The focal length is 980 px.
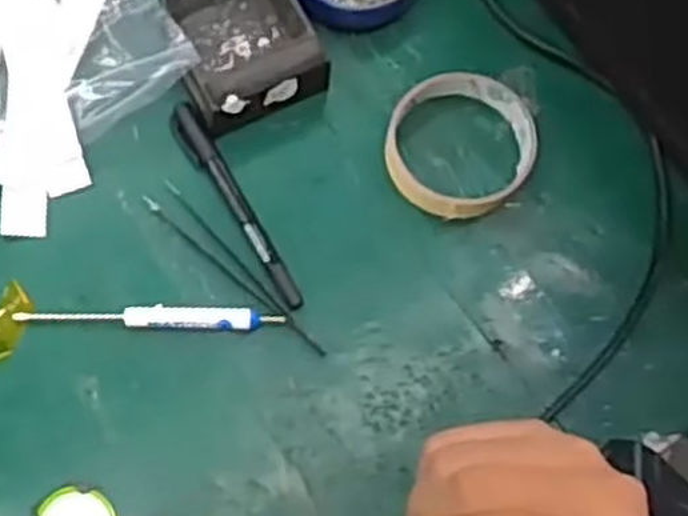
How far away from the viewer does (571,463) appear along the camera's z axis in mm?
337

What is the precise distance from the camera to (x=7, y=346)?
50.8 cm

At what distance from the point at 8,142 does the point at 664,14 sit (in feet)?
1.17

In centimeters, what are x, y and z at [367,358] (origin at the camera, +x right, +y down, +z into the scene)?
(1.1, 5.5, 53.7)

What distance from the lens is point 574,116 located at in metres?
0.60

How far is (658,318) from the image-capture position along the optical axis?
57.0 centimetres

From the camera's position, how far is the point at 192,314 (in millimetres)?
526

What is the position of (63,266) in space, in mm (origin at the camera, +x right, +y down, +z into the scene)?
(-158, 4, 533)

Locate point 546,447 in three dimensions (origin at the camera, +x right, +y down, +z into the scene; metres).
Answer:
(0.066, 0.065, 0.341)

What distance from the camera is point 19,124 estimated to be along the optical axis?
554mm

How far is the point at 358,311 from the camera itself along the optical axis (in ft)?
1.79

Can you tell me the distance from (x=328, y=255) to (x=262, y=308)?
0.164 feet

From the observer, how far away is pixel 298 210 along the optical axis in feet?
1.84

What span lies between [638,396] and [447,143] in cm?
17.4

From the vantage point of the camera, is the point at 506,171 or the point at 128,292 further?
the point at 506,171

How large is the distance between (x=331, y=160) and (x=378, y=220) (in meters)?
0.04

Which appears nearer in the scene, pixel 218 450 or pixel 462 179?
pixel 218 450

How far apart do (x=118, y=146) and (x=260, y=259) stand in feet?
0.36

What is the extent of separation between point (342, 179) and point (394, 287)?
0.232ft

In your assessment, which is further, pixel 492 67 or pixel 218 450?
pixel 492 67

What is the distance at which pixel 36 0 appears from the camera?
1.892 ft
